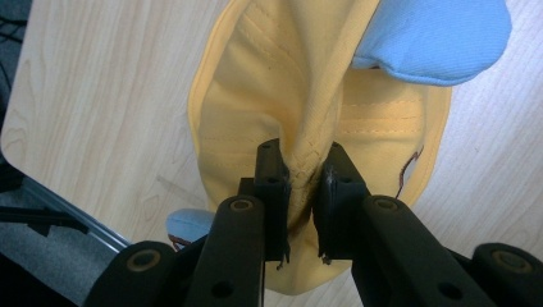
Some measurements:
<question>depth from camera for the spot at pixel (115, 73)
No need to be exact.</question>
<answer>27 cm</answer>
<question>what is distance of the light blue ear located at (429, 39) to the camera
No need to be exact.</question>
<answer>8 cm</answer>
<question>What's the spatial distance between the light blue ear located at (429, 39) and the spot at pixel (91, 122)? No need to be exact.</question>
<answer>31 cm</answer>
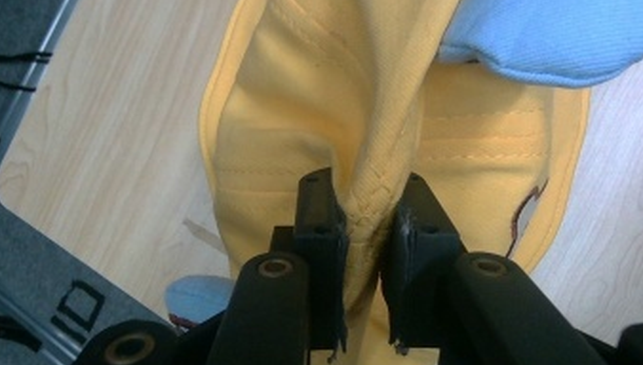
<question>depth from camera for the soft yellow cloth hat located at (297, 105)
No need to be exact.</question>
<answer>12 cm</answer>
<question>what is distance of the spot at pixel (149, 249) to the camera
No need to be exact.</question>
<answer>35 cm</answer>
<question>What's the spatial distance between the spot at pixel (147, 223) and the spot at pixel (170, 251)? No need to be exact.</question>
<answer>3 cm</answer>
